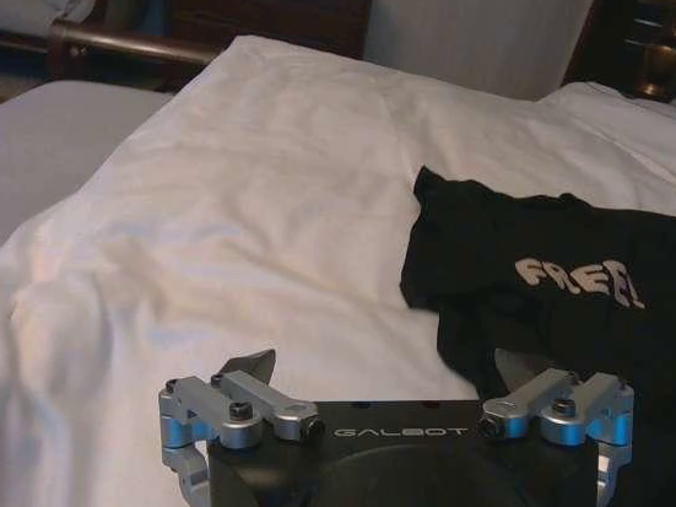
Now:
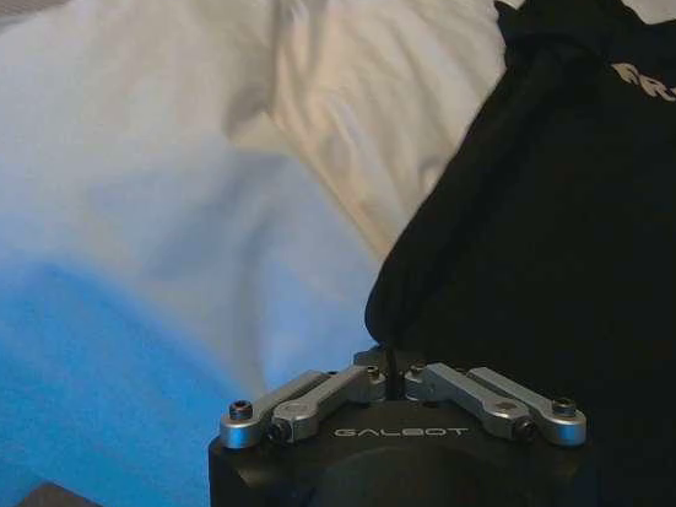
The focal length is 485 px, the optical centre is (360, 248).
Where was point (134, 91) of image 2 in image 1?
out of view
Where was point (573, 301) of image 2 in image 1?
out of view
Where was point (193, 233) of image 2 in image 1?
out of view
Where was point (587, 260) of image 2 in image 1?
out of view
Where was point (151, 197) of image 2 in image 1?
out of view
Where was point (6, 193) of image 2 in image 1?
out of view
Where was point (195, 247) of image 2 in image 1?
out of view
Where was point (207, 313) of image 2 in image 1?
out of view
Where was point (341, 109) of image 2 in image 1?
out of view
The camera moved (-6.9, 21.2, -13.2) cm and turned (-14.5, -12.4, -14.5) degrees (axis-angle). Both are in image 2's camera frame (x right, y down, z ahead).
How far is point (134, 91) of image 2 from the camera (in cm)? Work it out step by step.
In image 1: out of view, so can't triangulate
Depth ~ 28.4 cm
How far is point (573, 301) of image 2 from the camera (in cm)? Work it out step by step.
In image 1: out of view, so can't triangulate
Depth ~ 30.8 cm
